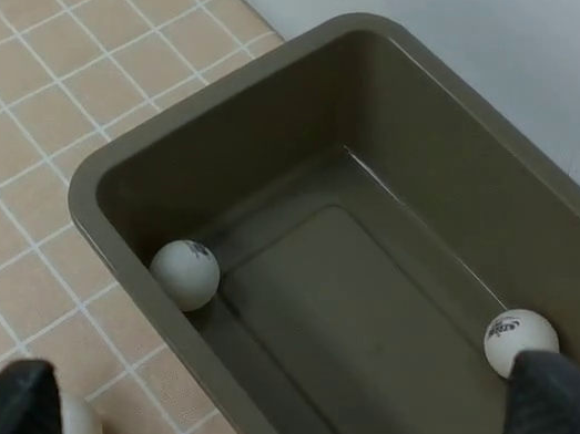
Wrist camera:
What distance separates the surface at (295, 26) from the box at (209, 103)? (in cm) around 16.1cm
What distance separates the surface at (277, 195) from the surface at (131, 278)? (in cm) around 16.2cm
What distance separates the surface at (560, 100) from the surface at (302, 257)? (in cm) around 17.7cm
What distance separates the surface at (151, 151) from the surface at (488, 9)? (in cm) around 19.4cm
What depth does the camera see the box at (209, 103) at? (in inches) around 21.6in
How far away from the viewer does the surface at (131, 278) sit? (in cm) around 48.8cm
